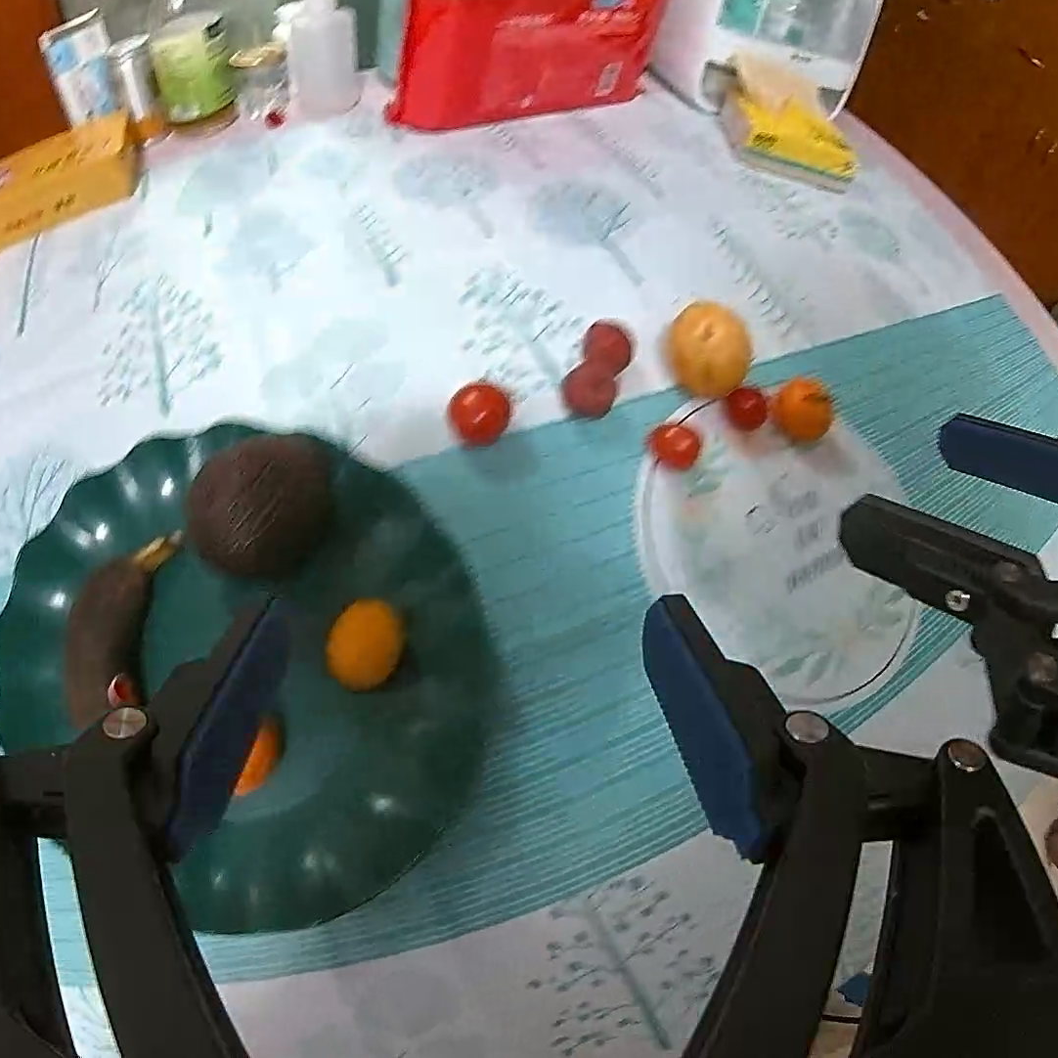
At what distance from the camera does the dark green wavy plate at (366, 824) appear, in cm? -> Estimated at 20.6 cm.
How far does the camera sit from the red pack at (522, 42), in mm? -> Estimated at 429 mm.
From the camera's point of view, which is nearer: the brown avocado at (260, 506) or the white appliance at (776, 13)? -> The brown avocado is the nearer one.
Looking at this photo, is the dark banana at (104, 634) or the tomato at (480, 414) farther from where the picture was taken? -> The tomato, it's more distant.
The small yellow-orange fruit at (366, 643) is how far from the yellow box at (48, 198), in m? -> Close to 0.467 m.
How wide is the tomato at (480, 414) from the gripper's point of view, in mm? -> The tomato at (480, 414): about 35 mm.
